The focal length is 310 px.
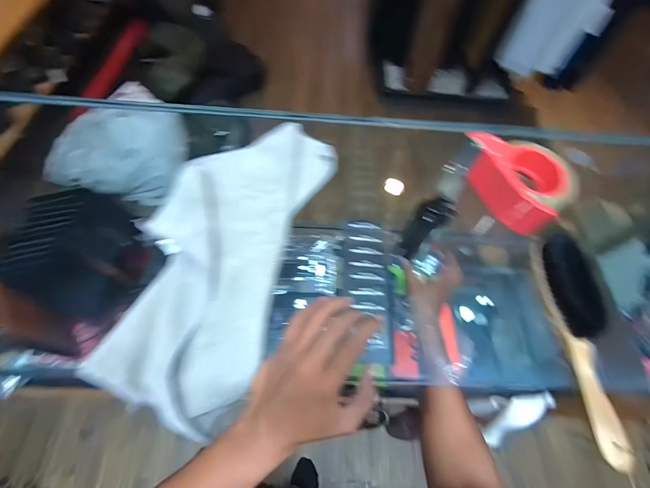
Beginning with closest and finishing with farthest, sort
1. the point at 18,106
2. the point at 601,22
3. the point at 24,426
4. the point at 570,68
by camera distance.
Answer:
the point at 24,426
the point at 18,106
the point at 601,22
the point at 570,68

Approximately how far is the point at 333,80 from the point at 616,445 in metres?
2.366

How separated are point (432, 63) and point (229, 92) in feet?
4.788

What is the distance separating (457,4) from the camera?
6.220 ft

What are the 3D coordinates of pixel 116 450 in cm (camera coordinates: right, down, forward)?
(-80.0, 79.1, 118.0)

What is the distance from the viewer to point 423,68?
218.1 cm

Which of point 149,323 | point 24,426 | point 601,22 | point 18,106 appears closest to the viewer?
point 149,323

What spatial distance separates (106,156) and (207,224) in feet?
4.852

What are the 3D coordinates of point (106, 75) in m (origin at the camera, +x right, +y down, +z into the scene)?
(-1.304, -1.004, 1.830)

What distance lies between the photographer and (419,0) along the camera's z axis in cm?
206.0

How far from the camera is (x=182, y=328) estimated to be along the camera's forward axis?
30.6cm

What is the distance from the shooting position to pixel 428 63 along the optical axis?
6.973 ft

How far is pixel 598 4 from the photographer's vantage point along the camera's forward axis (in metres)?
1.625

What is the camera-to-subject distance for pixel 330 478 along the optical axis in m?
1.197

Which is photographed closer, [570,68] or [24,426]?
[24,426]

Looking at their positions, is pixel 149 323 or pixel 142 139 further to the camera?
pixel 142 139

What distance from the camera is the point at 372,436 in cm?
128.5

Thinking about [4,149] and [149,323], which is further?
[4,149]

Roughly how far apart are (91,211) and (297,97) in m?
2.014

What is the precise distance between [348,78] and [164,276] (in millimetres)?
2250

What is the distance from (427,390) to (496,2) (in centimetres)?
228.2

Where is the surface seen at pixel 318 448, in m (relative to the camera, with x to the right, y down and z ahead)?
(-0.028, 0.822, 1.235)

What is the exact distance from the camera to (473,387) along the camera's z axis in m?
0.980
